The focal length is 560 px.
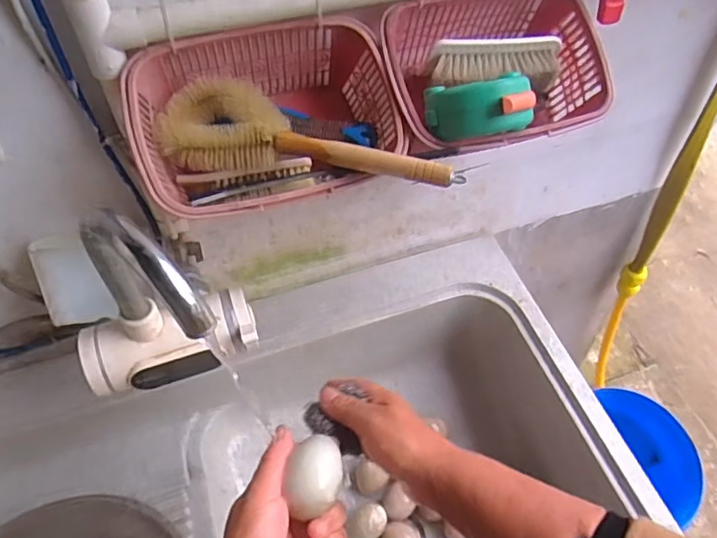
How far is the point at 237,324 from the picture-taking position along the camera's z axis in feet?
1.708

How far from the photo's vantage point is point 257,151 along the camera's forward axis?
46.4cm

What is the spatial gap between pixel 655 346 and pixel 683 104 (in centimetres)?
115.8

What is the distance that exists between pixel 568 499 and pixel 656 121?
2.025 ft

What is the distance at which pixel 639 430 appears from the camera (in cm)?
102.2

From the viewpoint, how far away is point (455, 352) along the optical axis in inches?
33.54

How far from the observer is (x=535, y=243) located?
0.910 meters

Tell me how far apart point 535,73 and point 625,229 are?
561 mm

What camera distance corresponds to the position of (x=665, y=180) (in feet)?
2.863

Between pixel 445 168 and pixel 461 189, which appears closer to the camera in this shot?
pixel 445 168

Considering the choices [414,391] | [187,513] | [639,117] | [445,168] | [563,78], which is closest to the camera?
[445,168]

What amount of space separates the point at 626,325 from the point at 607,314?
2.014ft

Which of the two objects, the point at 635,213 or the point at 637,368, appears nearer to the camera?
the point at 635,213

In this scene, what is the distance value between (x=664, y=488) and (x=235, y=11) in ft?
3.447

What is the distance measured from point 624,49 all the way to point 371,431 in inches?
22.14

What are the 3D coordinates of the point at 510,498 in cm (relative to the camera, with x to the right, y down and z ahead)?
(10.2, 15.4, 36.6)

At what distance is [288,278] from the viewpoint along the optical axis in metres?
0.756

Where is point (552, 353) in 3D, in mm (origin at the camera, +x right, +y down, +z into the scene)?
(250, 109, 701)

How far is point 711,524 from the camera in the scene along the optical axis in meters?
1.302

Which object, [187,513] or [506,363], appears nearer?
[187,513]

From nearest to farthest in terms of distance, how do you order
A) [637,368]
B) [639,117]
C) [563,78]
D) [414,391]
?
[563,78], [639,117], [414,391], [637,368]

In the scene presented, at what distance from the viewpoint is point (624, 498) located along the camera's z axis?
599 millimetres

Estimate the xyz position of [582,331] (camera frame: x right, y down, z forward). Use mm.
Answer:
(501, 140, 1211)
